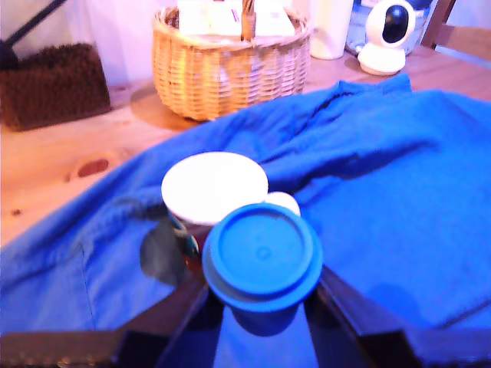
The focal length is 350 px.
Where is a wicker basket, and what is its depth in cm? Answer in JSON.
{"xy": [207, 80], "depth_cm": 42.5}
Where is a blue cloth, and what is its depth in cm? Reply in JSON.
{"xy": [384, 164], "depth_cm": 40.0}
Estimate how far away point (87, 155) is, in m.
0.43
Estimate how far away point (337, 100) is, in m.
0.50
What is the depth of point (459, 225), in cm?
33.8
